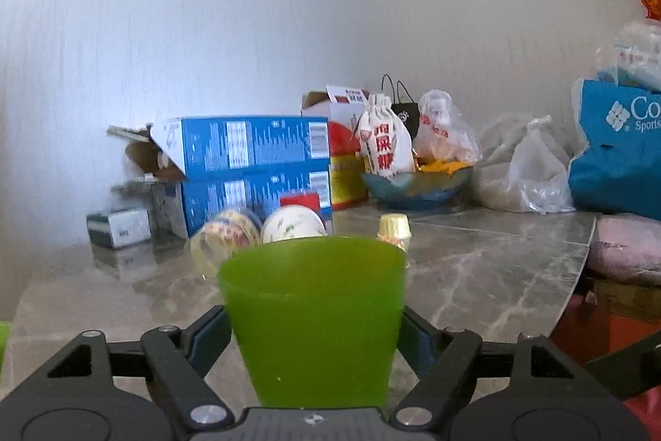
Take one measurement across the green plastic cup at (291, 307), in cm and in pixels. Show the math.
Physical span ≈ 6.4 cm
Edge pixels: (224, 303), (401, 315)
Span in the image = √((401 − 224)² + (315 − 303)²) = 177 px
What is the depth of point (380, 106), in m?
0.687
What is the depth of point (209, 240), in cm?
35.6
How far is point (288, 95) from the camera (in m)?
0.953
